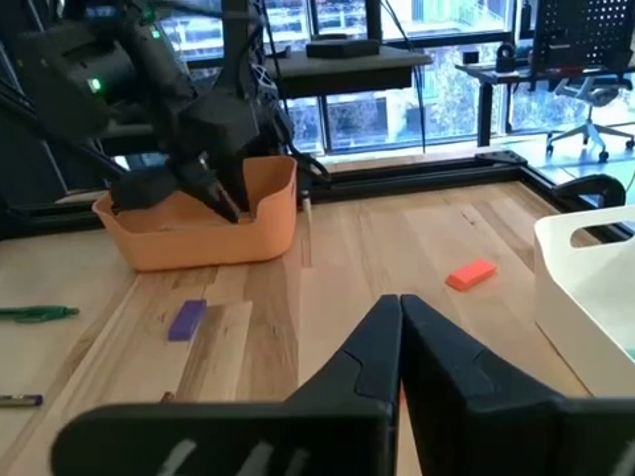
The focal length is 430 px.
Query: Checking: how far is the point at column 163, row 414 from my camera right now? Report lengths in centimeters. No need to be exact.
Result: 4 cm
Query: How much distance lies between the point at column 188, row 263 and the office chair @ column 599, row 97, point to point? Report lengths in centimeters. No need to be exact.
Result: 368 cm
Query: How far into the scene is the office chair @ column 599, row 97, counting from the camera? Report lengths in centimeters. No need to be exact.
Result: 310 cm
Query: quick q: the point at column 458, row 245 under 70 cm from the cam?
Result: yep
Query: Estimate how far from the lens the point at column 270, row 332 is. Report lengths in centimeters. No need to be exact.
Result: 36 cm
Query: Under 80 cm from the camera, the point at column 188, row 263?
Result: yep
